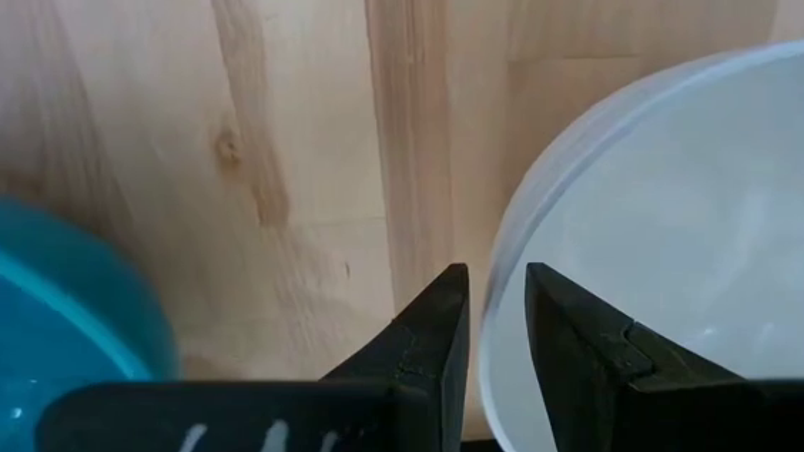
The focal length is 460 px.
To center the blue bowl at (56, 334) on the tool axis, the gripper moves 5.9 in to the left and 1.6 in down.
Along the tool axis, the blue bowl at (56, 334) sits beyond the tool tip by 1.5 in.
